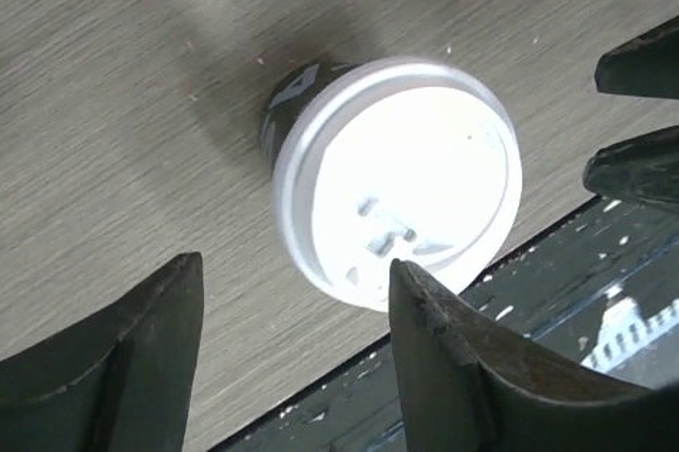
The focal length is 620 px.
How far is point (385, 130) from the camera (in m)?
0.191
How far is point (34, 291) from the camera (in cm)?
28.8
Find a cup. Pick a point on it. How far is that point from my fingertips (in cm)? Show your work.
Where the fingertips would meet: at (293, 267), depth ≈ 14.9 cm
Cup: at (390, 143), depth ≈ 19.3 cm
Ahead = object depth − fingertip depth = 19.3 − 14.9 = 4.4 cm
Right of the fingertips ≈ 2.9 cm
Down from the fingertips ≈ -3.4 cm
Distance = √(ahead² + right² + down²) = √(4.4² + 2.9² + (-3.4)²) = 6.3 cm
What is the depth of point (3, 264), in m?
0.279
